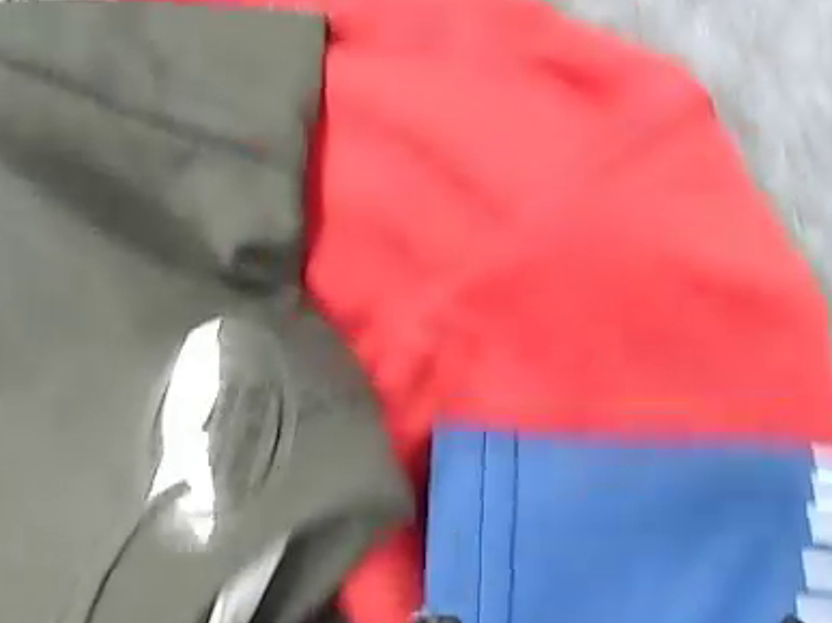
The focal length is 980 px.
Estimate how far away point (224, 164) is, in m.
0.193
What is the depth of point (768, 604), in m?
0.200
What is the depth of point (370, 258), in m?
0.203
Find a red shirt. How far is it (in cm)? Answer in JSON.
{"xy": [560, 233], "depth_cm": 20.1}
